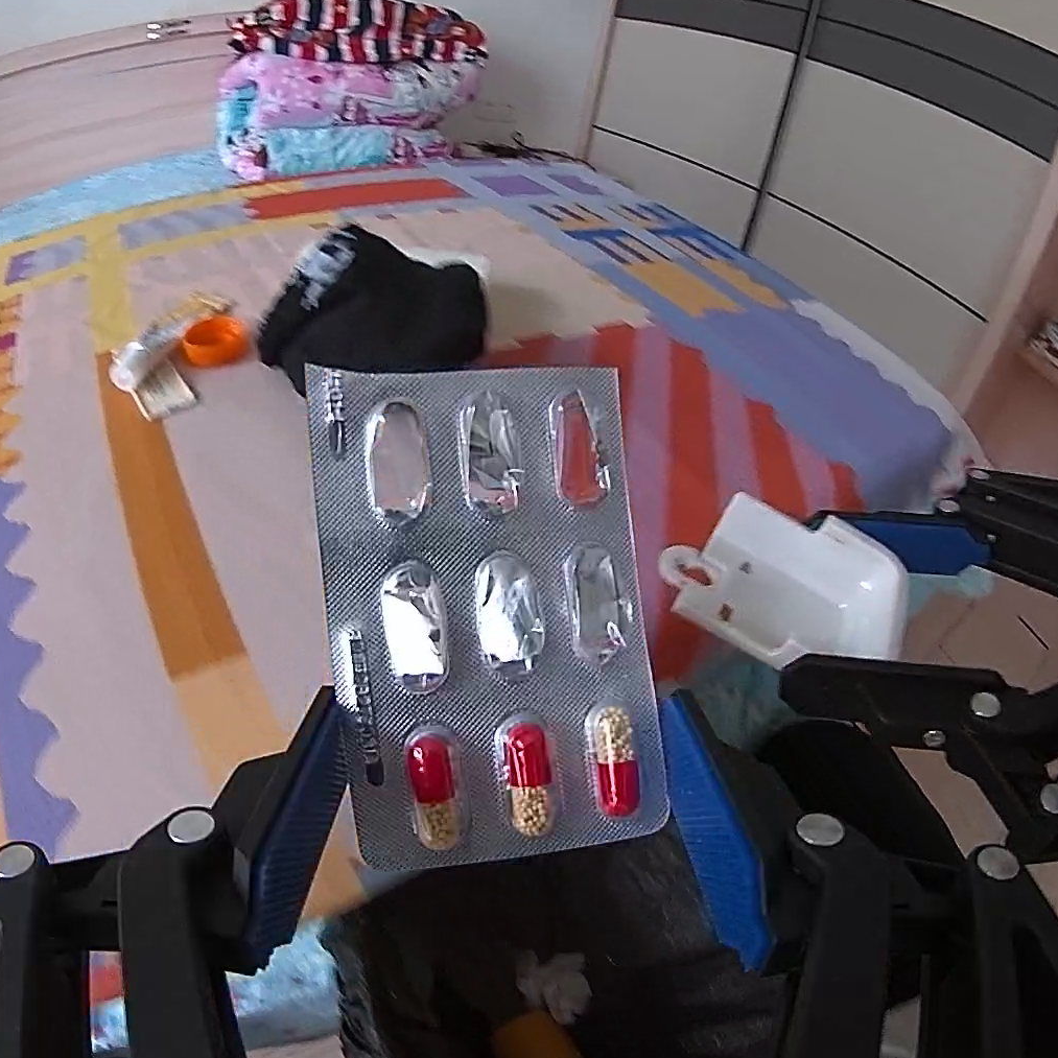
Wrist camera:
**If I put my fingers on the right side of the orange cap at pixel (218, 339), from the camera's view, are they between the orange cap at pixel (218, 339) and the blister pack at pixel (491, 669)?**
yes

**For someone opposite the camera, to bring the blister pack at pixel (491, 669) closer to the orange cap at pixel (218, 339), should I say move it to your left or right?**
right

